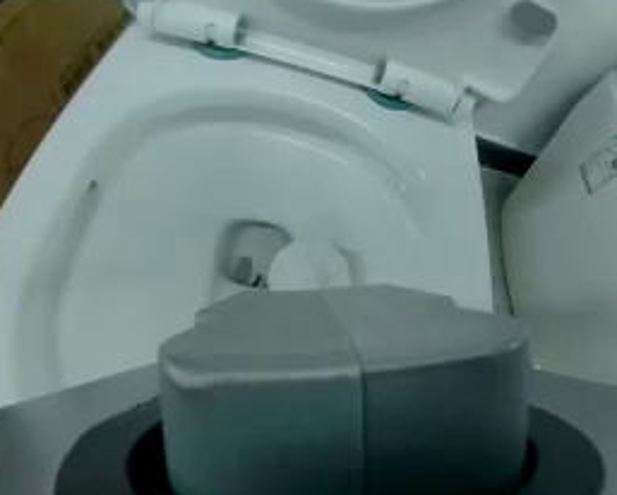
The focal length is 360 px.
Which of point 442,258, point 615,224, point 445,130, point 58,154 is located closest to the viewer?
point 58,154

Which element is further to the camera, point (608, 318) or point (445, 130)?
point (608, 318)

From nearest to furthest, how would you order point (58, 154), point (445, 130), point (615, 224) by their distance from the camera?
1. point (58, 154)
2. point (445, 130)
3. point (615, 224)

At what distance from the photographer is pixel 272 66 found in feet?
0.975

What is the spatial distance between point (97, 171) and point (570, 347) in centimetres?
73.2

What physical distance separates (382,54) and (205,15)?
0.501 ft

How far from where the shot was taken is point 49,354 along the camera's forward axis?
22.5 centimetres

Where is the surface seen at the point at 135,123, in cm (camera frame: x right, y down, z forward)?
(-14.5, -9.7, 27.3)

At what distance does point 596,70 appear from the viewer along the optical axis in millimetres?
520

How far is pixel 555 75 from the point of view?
555mm

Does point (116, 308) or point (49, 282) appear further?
point (116, 308)

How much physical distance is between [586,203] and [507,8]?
44.5 cm

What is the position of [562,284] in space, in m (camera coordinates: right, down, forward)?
(0.444, 0.083, 0.569)

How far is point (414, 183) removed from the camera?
0.309 meters

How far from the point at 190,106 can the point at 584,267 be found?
0.626 m

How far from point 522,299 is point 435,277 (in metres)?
0.536

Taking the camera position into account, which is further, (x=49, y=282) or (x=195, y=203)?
(x=195, y=203)

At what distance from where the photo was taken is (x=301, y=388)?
5.9 centimetres

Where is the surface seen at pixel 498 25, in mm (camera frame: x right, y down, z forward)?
(144, -162, 217)

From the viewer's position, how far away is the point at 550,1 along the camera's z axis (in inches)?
7.46

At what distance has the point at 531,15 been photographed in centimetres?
20.3

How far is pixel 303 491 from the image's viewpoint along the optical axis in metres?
0.062

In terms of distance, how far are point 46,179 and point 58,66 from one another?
33.3 cm
